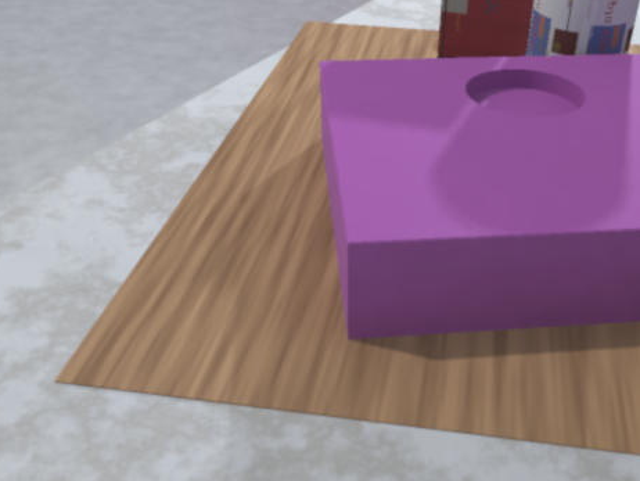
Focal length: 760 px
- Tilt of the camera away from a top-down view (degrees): 57 deg
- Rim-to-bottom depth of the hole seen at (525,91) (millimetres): 9 mm
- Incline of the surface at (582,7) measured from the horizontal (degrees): 90 deg
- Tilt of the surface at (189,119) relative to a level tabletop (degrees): 0 deg
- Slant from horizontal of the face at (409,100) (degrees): 0 deg
